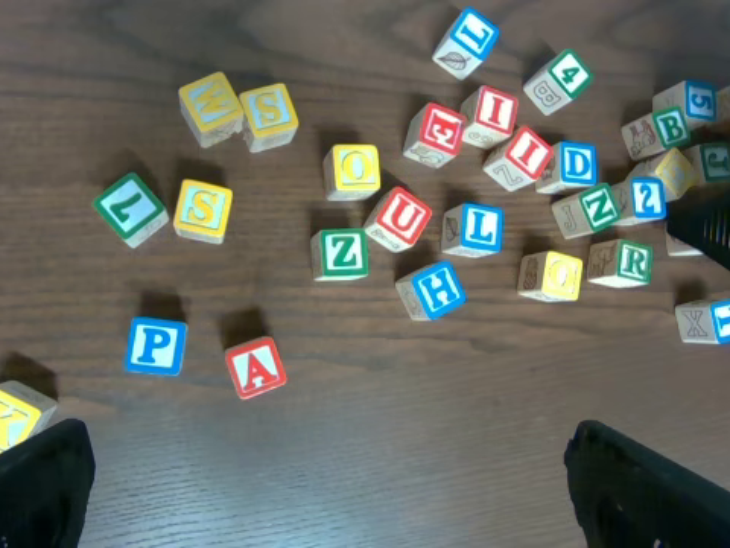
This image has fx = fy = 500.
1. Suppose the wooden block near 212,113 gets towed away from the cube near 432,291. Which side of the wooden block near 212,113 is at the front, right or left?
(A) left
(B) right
(A) left
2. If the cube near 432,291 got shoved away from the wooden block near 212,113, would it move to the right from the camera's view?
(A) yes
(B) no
(A) yes
